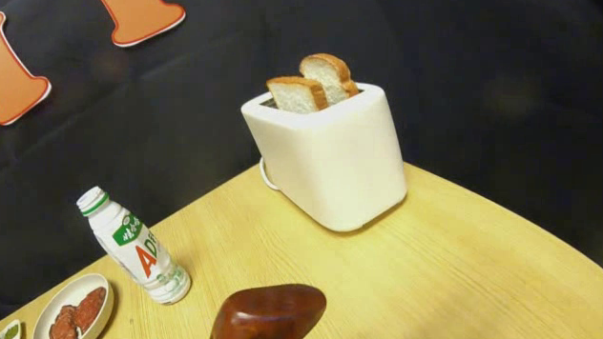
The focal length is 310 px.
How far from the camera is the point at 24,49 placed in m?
0.384

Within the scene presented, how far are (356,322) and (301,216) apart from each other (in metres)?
0.207

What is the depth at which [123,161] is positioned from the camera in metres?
0.567

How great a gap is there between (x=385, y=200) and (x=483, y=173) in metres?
0.523

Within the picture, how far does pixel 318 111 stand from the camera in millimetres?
290

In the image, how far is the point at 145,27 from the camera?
1.653 feet

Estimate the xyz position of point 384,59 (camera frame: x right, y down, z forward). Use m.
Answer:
(0.236, -0.337, 0.759)

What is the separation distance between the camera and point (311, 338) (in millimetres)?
248

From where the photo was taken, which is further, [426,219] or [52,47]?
[52,47]

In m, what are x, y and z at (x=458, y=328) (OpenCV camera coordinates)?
(0.148, 0.141, 0.207)

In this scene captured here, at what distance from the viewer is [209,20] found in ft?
1.836

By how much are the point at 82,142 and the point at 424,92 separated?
81.5 centimetres

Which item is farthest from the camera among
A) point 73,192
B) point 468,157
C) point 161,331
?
point 468,157

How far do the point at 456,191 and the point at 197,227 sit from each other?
1.383 ft

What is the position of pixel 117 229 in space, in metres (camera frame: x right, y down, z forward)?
(-0.204, 0.072, 0.291)

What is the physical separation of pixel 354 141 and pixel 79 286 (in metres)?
0.550

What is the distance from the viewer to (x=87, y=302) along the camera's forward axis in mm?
372

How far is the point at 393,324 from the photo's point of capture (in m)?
0.236

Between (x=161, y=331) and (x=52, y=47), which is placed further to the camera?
(x=52, y=47)

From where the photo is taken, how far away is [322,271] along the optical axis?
326mm

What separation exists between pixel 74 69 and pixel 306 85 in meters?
0.488

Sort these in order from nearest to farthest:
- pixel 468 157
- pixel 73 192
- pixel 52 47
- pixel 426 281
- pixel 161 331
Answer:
pixel 426 281 → pixel 161 331 → pixel 52 47 → pixel 73 192 → pixel 468 157
